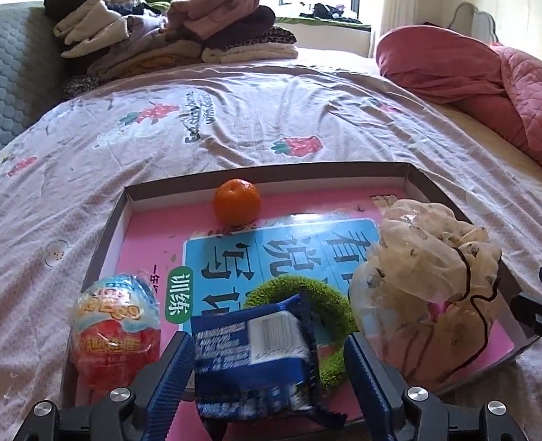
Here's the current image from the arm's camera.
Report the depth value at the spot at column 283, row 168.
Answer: The camera's distance to the spot at column 283, row 168 comes out to 277 millimeters.
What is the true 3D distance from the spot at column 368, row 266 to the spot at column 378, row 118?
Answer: A straight line from the spot at column 368, row 266 to the spot at column 378, row 118 would be 421 millimeters long.
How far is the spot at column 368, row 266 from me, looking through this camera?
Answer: The estimated depth of the spot at column 368, row 266 from the camera is 136 millimeters.
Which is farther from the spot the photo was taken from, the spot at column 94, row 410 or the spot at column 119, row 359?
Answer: In this photo, of the spot at column 94, row 410 and the spot at column 119, row 359, the more distant one is the spot at column 119, row 359.
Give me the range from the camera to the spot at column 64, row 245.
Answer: The camera's distance to the spot at column 64, row 245 comes out to 223 millimeters.
